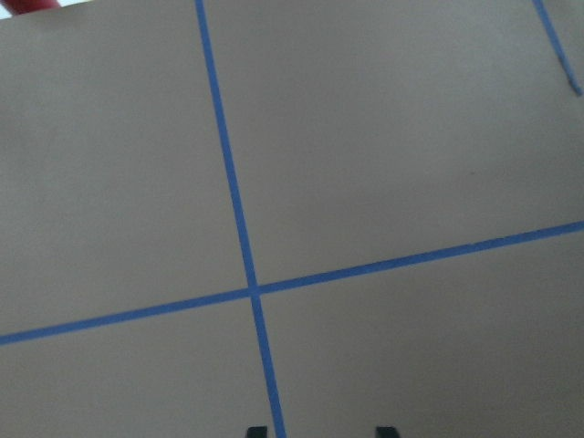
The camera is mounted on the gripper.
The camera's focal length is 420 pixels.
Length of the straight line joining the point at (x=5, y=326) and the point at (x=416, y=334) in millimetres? The distance of the point at (x=5, y=326) from the point at (x=416, y=334) is about 427 millimeters.
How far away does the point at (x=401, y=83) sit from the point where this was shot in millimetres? The scene depth at the point at (x=401, y=83) is 506 millimeters.
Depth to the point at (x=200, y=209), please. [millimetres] The point at (x=200, y=209) sits 473 millimeters from the camera.
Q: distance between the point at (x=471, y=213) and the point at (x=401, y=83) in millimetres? The real-world distance between the point at (x=471, y=213) and the point at (x=401, y=83) is approximately 173 millimeters.
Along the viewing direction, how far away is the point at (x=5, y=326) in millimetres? The scene depth at the point at (x=5, y=326) is 441 millimeters.
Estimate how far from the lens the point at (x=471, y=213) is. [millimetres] The distance between the lens and the point at (x=471, y=213) is 465 millimeters.
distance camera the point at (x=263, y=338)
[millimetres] Looking through the camera, the point at (x=263, y=338) is about 435 millimeters away.
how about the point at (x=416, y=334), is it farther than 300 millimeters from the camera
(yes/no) yes
